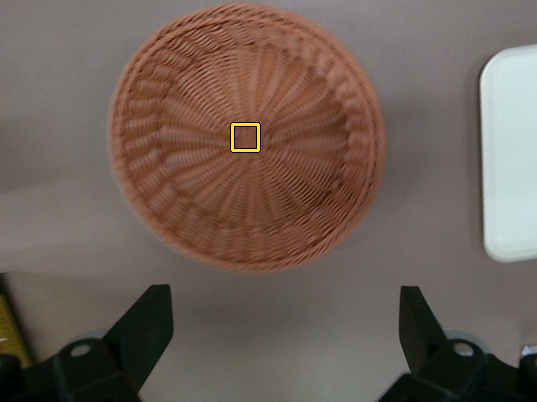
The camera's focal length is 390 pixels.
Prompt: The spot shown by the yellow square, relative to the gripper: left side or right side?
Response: left

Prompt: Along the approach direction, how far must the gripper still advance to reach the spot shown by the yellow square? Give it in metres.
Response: 0.299

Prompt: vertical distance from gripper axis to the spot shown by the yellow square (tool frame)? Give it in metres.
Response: up by 0.038

